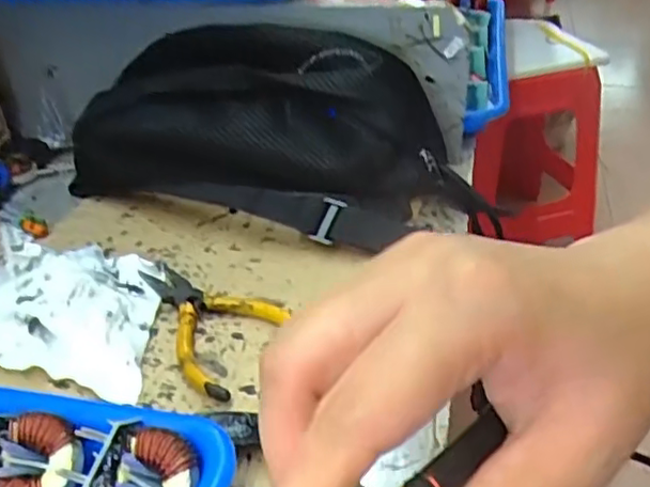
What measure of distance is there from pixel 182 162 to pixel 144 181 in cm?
3.4

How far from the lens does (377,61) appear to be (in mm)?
478

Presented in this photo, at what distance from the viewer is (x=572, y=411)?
0.164 metres

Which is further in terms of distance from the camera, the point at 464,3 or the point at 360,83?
the point at 464,3

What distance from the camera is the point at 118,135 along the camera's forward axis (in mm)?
505

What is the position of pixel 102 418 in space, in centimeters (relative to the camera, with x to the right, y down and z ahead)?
(-10.3, 8.0, 31.0)

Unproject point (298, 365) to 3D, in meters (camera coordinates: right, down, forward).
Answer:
(-0.006, 0.030, 0.167)

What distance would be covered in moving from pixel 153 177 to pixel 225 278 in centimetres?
11.8

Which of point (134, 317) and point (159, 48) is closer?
point (134, 317)

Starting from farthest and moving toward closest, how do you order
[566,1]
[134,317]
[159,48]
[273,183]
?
[566,1], [159,48], [273,183], [134,317]

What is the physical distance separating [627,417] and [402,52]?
38.8 centimetres

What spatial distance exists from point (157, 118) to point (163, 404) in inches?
9.10

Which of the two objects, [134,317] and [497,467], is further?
[134,317]

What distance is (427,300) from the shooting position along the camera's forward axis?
16.4cm

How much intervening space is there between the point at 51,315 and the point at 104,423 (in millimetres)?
119

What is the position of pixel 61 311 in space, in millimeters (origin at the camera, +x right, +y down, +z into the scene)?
(-158, 41, 403)

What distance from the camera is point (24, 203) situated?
537 millimetres

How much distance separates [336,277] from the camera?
421mm

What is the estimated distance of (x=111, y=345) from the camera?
37.8 cm

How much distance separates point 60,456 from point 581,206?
1.314 meters

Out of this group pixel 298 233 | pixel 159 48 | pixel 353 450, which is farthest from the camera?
pixel 159 48

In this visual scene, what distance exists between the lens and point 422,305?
164 millimetres

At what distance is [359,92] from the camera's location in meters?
0.464
